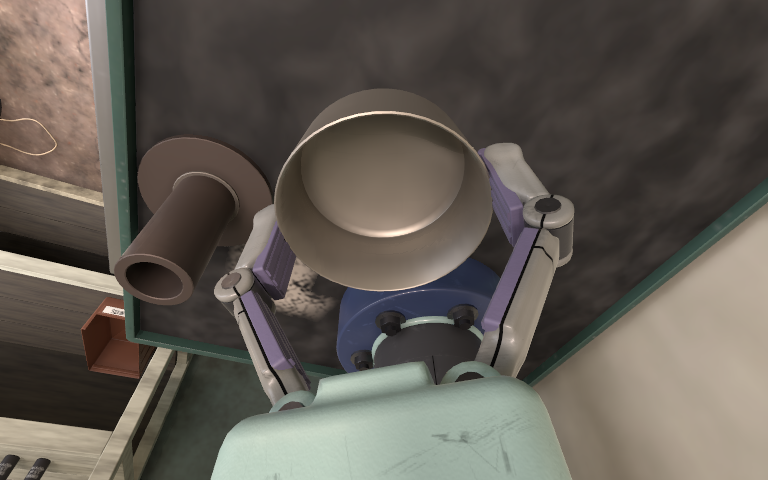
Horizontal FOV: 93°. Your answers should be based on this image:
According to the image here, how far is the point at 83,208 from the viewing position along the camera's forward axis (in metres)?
1.36

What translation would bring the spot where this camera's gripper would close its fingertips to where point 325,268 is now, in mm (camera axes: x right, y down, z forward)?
(-23, 23, 13)

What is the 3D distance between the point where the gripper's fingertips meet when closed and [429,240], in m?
0.03

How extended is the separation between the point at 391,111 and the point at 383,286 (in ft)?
0.23

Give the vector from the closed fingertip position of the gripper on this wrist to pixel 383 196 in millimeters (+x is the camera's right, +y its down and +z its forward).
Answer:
(0, -6, 25)

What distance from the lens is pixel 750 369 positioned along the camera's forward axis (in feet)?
0.91

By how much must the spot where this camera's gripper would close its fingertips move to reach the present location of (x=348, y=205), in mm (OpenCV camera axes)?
(-15, -3, 27)

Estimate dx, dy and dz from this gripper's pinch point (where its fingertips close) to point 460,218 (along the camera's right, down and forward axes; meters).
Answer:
(0.030, 0.003, 0.016)

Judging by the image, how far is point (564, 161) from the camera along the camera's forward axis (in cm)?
26.8

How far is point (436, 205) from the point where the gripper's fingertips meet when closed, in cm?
3.6

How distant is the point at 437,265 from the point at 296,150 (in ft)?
0.23

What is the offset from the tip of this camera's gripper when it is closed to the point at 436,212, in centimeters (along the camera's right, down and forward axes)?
(2.2, 0.0, 2.9)

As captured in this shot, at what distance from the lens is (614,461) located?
0.35 meters

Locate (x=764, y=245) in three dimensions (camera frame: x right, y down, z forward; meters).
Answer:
(0.301, 0.004, 0.290)

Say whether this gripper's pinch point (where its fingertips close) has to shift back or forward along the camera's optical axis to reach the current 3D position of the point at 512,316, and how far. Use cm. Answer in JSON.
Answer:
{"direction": "back", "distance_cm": 5.6}

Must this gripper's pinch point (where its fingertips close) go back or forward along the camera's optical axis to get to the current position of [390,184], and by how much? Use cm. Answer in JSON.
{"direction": "forward", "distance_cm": 2.1}

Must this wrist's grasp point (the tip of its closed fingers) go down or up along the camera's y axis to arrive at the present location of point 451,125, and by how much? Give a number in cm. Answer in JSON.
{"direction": "up", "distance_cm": 2.2}

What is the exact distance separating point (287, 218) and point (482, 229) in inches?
2.70

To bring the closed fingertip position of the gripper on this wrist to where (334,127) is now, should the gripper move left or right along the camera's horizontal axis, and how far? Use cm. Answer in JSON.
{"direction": "left", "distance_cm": 1.8}

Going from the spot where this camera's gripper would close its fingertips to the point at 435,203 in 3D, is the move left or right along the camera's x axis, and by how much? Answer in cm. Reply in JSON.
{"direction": "right", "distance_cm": 2.2}
